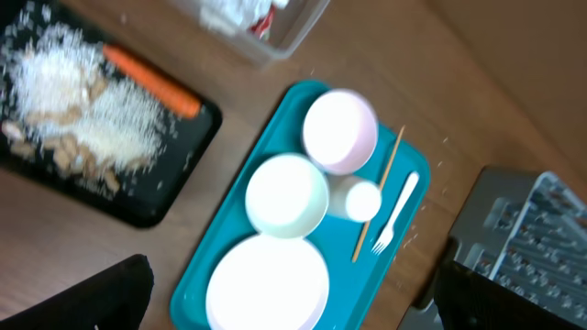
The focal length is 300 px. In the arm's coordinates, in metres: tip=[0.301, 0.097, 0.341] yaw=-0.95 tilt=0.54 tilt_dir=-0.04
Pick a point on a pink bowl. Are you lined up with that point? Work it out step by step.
Pink bowl: at (341, 127)
Going straight down, the gripper lands at: (209, 179)
Offset right in the picture ≈ 0.201 m
Offset up in the picture ≈ 0.080 m
Picture right, in the arm's axes = (cos(yaw), sin(yaw)) = (cos(-0.95), sin(-0.95)) = (0.582, -0.813)
Picture up, in the arm's axes = (-sin(yaw), cos(yaw)) = (0.813, 0.582)
Move = offset right × picture right + offset up × picture up = 0.201 × (0.582, -0.813) + 0.080 × (0.813, 0.582) = (0.182, -0.117) m
Goal = tip + move = (0.301, 0.097) + (0.182, -0.117) = (0.483, -0.020) m
Distance to move = √(0.182² + (-0.117)²) = 0.216 m
Lined up (within 0.02 m)? 0.216 ≥ 0.02, so no
